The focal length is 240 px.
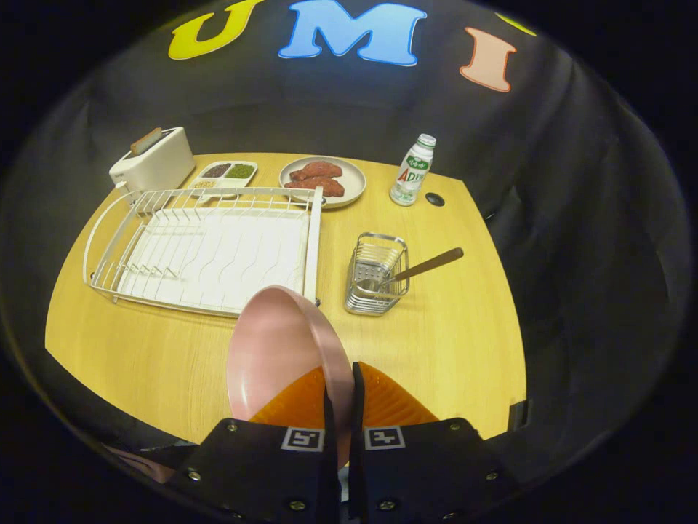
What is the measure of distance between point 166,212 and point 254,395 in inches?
18.86

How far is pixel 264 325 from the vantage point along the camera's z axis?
21.6 centimetres

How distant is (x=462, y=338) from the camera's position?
0.350 meters

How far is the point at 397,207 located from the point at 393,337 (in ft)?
1.119

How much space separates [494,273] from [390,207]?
0.290 metres

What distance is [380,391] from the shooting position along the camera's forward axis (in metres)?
0.098

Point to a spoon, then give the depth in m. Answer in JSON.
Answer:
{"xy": [423, 266], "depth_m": 0.264}

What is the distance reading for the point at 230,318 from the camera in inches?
12.31

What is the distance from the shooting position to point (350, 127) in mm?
567

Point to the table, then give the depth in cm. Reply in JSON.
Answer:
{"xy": [456, 349], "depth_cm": 33.6}

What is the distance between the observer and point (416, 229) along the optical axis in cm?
49.4

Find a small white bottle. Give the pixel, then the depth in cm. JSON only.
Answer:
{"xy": [414, 169], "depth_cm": 43.8}

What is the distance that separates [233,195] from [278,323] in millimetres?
388

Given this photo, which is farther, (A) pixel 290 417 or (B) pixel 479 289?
(B) pixel 479 289

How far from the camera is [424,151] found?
0.402 m

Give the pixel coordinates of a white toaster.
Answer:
(155, 161)

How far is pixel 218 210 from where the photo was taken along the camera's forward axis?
0.431 m

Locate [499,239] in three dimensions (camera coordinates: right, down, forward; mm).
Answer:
(591, -106, 805)

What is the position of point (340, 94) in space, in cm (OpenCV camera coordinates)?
(-2.0, -50.2, 47.4)

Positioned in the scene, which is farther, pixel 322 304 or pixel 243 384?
pixel 322 304

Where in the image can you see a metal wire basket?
(374, 275)

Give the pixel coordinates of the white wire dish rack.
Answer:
(205, 248)

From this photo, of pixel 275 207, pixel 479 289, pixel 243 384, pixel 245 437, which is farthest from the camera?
pixel 275 207
